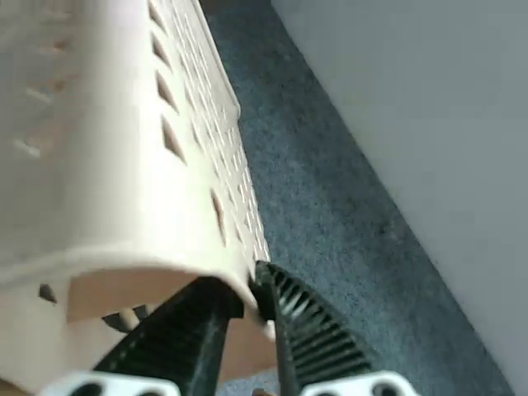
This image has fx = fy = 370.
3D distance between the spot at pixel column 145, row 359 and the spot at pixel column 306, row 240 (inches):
9.4
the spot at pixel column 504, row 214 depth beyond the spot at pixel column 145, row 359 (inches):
11.0
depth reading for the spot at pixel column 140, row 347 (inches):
3.4
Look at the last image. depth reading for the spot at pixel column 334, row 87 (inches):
16.9
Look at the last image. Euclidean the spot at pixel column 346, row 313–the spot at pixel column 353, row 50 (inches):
10.7
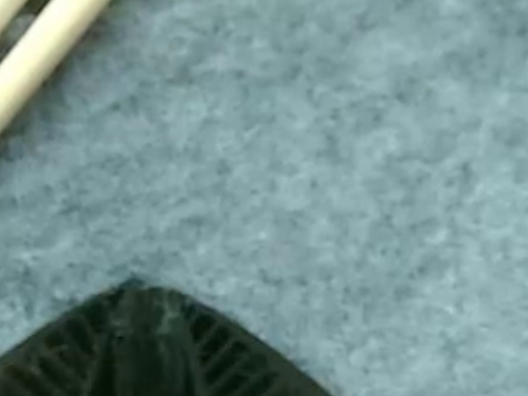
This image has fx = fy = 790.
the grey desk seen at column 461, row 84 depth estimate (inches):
4.4
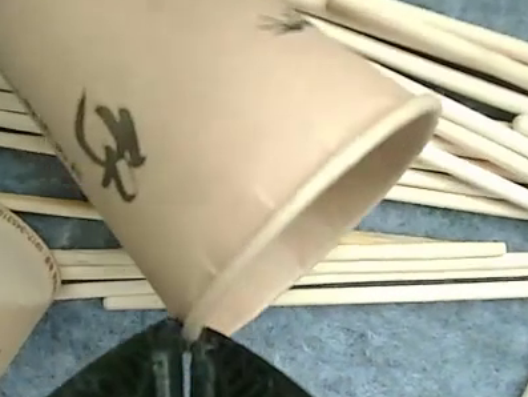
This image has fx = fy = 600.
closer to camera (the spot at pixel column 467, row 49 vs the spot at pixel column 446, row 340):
spot at pixel column 467, row 49
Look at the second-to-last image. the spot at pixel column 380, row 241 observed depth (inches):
4.5
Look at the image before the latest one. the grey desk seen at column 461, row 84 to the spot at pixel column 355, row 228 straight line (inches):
1.0
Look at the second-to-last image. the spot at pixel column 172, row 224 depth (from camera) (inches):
4.5
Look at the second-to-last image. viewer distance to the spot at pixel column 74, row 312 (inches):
4.3
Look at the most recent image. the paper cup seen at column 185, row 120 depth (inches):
4.2
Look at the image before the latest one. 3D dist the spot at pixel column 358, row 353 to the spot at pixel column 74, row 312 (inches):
1.6
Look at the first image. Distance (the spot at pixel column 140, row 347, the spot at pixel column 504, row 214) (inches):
14.7
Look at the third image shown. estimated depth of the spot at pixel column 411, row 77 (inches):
7.4
